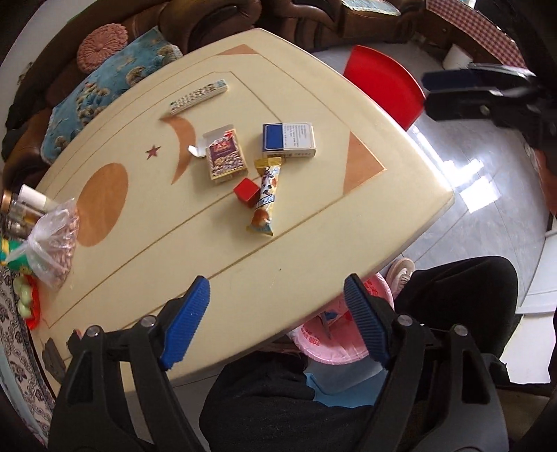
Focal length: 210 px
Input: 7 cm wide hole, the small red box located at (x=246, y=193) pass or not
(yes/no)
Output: Yes
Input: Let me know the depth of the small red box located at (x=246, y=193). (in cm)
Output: About 30.1 cm from the camera.
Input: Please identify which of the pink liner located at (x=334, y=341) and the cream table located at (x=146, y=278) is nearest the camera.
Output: the cream table
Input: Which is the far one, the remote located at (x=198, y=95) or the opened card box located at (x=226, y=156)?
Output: The remote is the more distant one.
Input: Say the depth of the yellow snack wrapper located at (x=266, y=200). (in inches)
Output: 11.7 in.
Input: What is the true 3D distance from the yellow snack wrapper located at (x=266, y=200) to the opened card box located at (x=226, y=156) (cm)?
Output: Just about 10.9 cm.
